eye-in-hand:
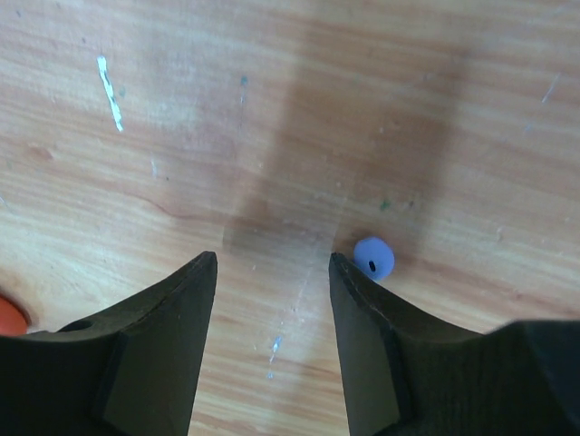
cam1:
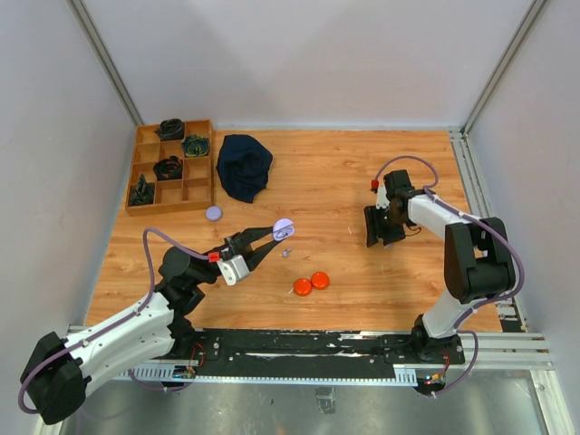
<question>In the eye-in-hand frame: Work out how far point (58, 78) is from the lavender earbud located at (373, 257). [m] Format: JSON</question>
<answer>{"value_m": 0.135}</answer>
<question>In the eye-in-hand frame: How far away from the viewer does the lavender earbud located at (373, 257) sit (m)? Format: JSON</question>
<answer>{"value_m": 0.137}</answer>
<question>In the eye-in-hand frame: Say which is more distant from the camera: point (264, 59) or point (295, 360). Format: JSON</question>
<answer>{"value": "point (295, 360)"}</answer>
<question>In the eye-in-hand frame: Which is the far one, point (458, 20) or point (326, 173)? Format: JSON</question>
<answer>{"value": "point (326, 173)"}</answer>
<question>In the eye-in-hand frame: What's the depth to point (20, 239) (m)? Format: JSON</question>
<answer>{"value_m": 0.182}</answer>
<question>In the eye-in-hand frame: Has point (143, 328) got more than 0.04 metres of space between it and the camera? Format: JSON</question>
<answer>{"value": true}</answer>
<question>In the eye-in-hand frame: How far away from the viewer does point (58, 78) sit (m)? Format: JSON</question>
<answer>{"value_m": 0.127}</answer>
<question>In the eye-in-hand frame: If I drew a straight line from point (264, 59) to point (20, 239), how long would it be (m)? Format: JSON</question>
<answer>{"value_m": 0.162}</answer>
